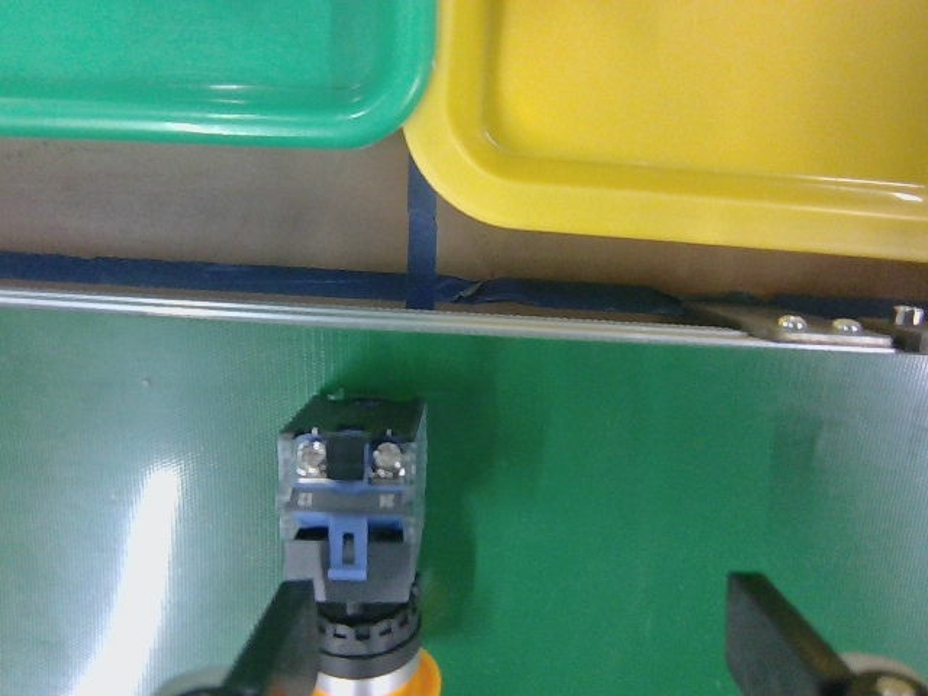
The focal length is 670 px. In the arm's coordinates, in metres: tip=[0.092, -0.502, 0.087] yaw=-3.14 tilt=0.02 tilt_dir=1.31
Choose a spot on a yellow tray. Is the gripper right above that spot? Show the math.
Yellow tray: pixel (706, 122)
Spot straight below the gripper: (511, 551)
Offset right in the picture ≈ 0.069 m
Offset up in the picture ≈ 0.122 m
Picture right, in the arm's axes = (cos(yaw), sin(yaw)) = (cos(-3.14), sin(-3.14)) = (-1.000, -0.002)
Picture up, in the arm's axes = (-sin(yaw), cos(yaw)) = (0.002, -1.000)
Move = offset right × picture right + offset up × picture up = 0.069 × (-1.000, -0.002) + 0.122 × (0.002, -1.000) = (-0.069, -0.122) m
Goal = tip + move = (0.092, -0.502) + (-0.069, -0.122) = (0.023, -0.624) m
Length of the move = √((-0.069)² + (-0.122)²) = 0.140 m
Lined up (within 0.02 m)? 0.140 ≥ 0.02, so no
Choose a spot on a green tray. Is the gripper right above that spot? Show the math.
Green tray: pixel (300, 73)
Spot straight below the gripper: (511, 551)
Offset right in the picture ≈ -0.063 m
Offset up in the picture ≈ 0.139 m
Picture right, in the arm's axes = (cos(yaw), sin(yaw)) = (cos(-3.14), sin(-3.14)) = (-1.000, -0.002)
Picture up, in the arm's axes = (-sin(yaw), cos(yaw)) = (0.002, -1.000)
Move = offset right × picture right + offset up × picture up = -0.063 × (-1.000, -0.002) + 0.139 × (0.002, -1.000) = (0.063, -0.139) m
Goal = tip + move = (0.092, -0.502) + (0.063, -0.139) = (0.155, -0.641) m
Length of the move = √(0.063² + (-0.139)²) = 0.153 m
Lined up (within 0.02 m)? 0.153 ≥ 0.02, so no
